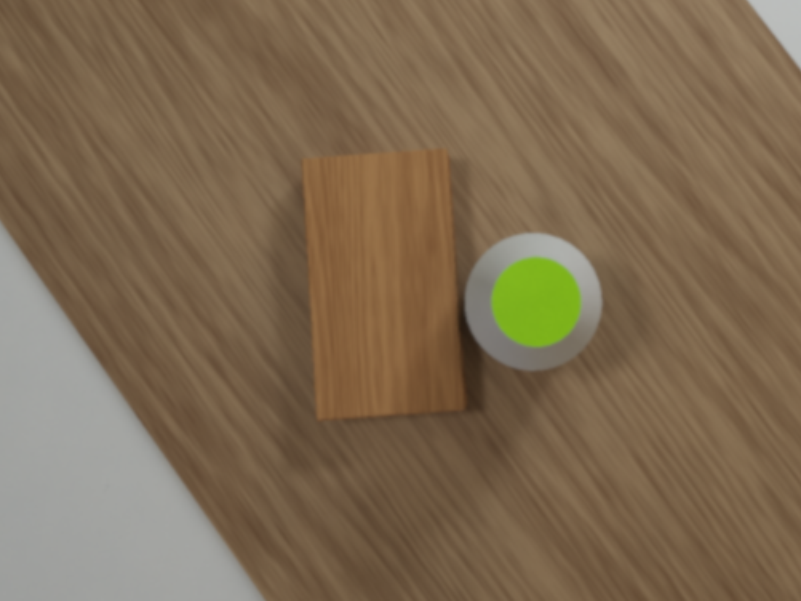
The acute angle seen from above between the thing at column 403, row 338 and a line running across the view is 86°.
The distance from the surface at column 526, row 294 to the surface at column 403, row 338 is 9.9 centimeters.
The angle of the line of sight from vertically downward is 6°.
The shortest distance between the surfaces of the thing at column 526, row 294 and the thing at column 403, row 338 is 0.5 centimeters.
